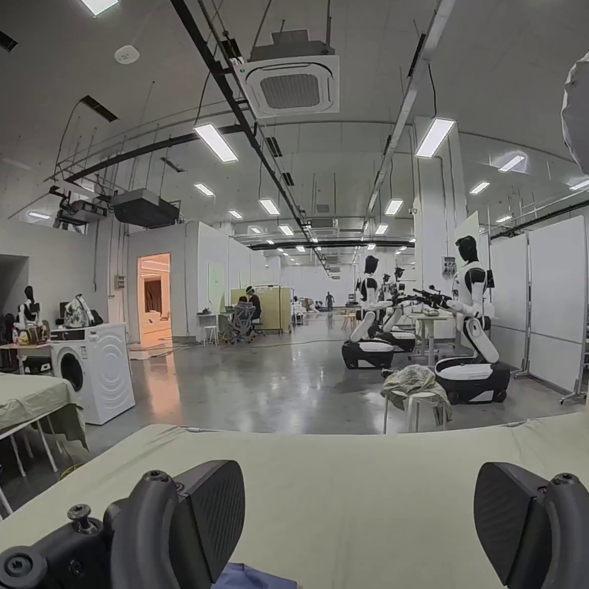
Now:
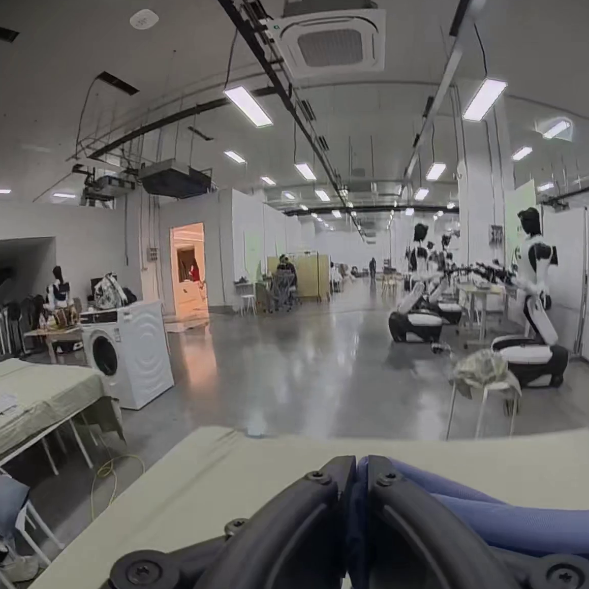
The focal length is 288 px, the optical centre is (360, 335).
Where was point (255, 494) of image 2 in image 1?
[181, 468]
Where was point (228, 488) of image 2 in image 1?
[160, 463]
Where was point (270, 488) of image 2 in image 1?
[195, 464]
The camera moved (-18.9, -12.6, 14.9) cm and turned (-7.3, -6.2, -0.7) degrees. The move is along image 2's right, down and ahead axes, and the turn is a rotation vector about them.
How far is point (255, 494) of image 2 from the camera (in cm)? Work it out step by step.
Same point in image 1: (181, 468)
Lens distortion: too large to triangulate
Estimated depth ≈ 67.3 cm
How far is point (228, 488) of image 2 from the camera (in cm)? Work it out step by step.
Same point in image 1: (160, 463)
Lens distortion: too large to triangulate
Estimated depth ≈ 68.4 cm
